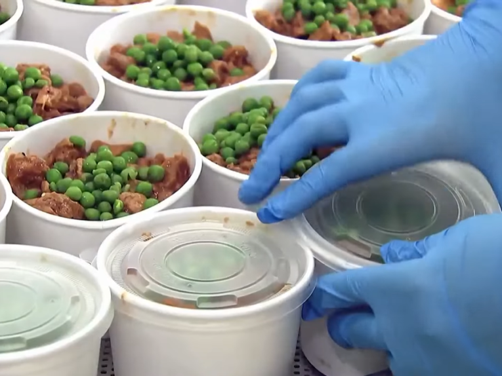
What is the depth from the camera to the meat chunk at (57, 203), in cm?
121.9
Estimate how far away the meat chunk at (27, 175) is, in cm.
124.1
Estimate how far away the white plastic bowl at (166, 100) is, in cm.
137.8
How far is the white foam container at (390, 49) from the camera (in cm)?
135.8
